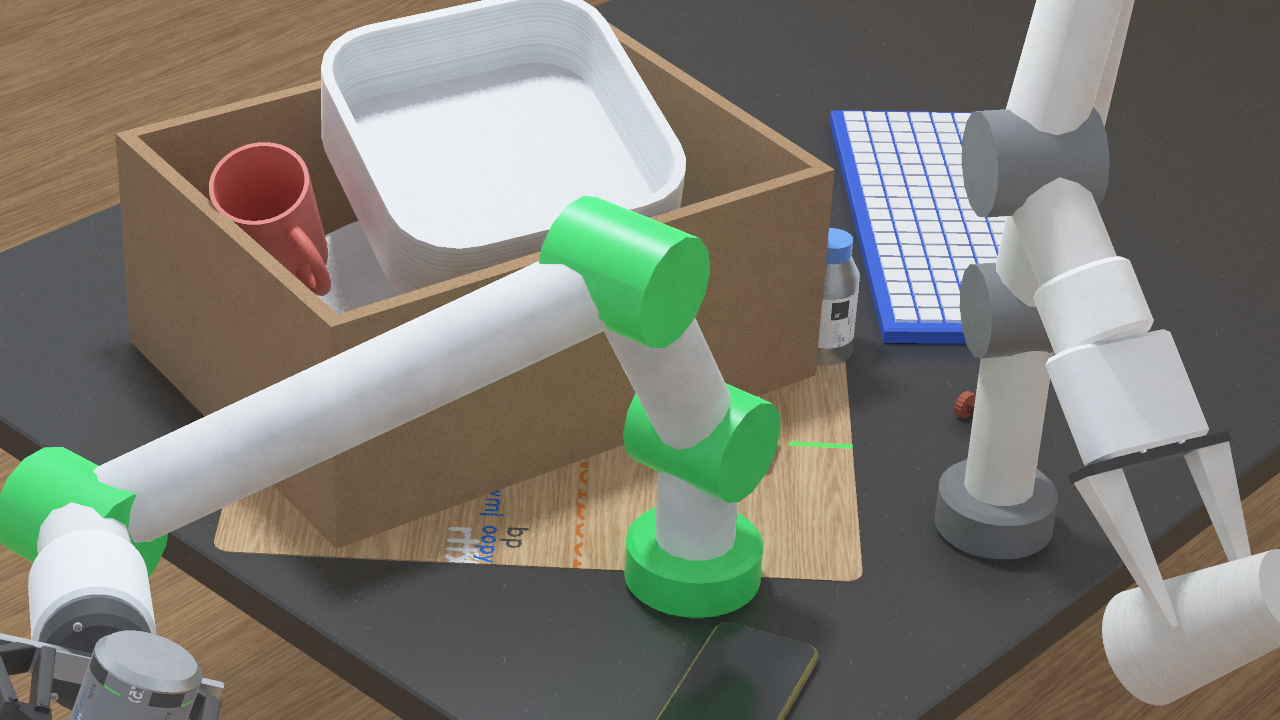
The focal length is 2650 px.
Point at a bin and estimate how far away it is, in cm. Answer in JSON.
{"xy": [488, 132], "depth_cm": 189.2}
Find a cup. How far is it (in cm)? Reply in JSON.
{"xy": [1205, 633], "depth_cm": 141.2}
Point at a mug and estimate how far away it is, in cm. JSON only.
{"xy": [267, 195], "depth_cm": 182.7}
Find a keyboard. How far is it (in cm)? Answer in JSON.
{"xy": [913, 218], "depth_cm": 210.4}
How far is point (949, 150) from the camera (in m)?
2.206
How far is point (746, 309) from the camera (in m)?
1.854
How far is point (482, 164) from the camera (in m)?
1.870
